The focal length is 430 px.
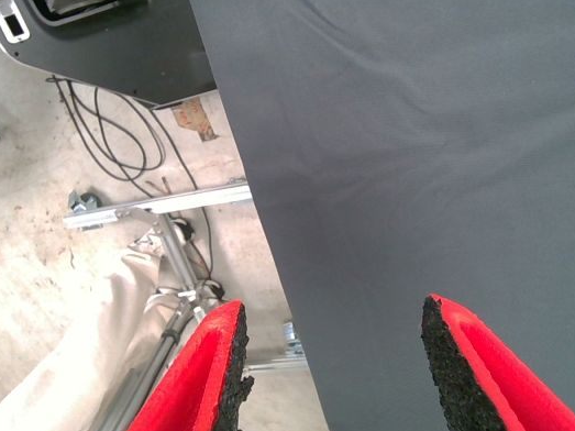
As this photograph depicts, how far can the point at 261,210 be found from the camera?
33.8 centimetres

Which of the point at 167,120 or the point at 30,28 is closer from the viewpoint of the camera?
the point at 30,28

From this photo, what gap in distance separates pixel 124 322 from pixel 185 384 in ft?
4.134

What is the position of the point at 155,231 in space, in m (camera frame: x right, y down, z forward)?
(-0.403, 0.048, 1.306)

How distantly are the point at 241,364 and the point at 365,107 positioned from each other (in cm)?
23.1

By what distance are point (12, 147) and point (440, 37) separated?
1510mm

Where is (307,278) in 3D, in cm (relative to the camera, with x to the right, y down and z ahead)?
(1.7, 5.3, 35.9)

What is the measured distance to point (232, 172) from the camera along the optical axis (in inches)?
51.66

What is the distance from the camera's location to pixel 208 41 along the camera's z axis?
0.282 meters

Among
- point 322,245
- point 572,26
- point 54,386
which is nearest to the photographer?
point 572,26

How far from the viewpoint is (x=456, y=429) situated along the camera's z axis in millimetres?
79

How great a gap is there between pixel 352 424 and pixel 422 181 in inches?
10.91

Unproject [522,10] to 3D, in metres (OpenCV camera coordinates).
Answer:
(0.138, -0.121, 0.242)

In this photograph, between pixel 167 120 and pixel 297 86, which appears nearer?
pixel 297 86

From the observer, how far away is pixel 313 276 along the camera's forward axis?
1.172ft

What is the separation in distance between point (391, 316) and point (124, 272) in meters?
1.115

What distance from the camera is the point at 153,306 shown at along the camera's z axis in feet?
4.651

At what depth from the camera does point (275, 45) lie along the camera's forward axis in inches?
10.84

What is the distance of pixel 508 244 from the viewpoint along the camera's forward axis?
31.3 centimetres

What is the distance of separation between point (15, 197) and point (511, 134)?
5.343ft

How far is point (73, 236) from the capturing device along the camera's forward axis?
1.520 metres

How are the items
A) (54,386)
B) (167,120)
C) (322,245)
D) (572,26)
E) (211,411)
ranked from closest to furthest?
(211,411) → (572,26) → (322,245) → (54,386) → (167,120)
